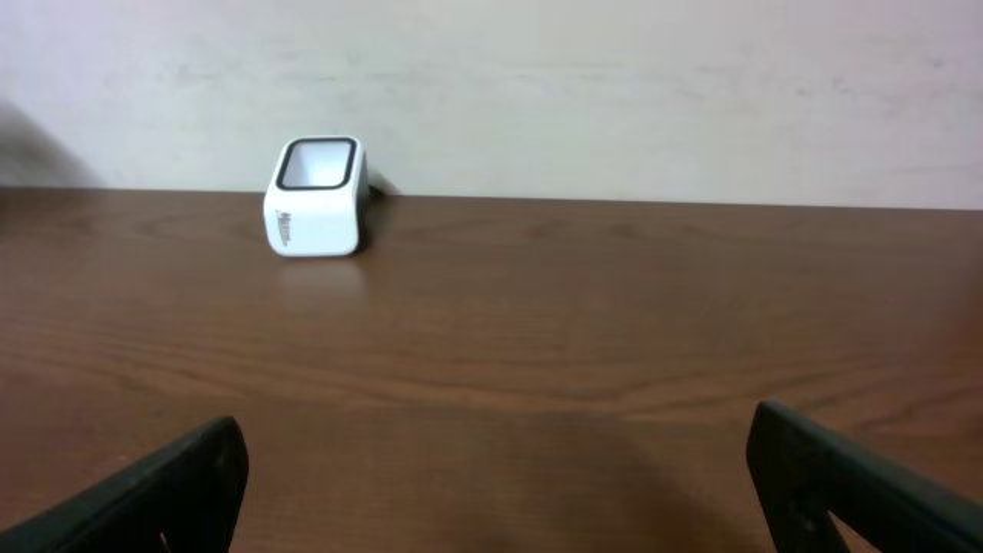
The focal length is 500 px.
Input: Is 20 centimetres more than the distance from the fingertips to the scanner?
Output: no
